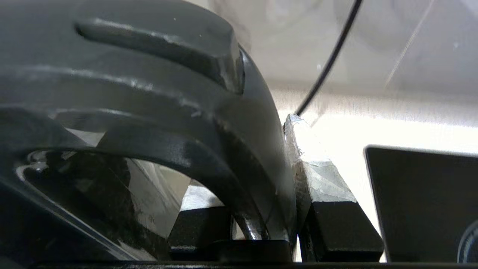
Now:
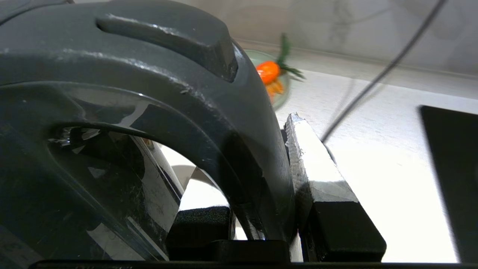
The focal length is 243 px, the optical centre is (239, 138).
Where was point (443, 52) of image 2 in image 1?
[386, 69]
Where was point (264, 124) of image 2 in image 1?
moved
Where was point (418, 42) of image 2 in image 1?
[349, 59]
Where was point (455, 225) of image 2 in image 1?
out of view
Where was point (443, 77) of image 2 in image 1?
[394, 101]
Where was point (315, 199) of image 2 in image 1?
on the gripper
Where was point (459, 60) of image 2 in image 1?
[409, 78]
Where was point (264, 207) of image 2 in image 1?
moved
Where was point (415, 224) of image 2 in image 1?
out of view
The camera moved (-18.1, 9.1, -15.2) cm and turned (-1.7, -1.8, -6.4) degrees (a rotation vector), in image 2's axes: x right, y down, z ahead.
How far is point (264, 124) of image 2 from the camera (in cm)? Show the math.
In image 1: it moved, so can't triangulate
Estimated depth ≈ 7.3 cm
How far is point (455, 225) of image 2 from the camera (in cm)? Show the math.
In image 1: out of view, so can't triangulate
Estimated depth ≈ 35.1 cm
